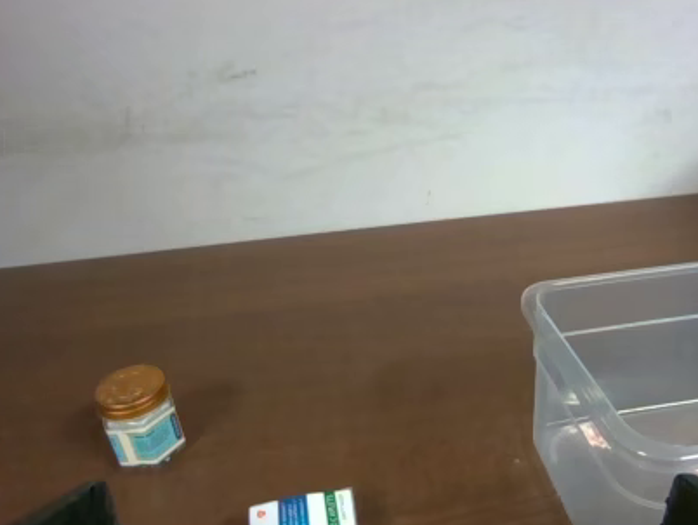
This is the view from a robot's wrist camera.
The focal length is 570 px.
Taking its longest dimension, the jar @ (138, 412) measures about 0.06 m.
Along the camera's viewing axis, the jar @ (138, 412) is 0.32 m out.
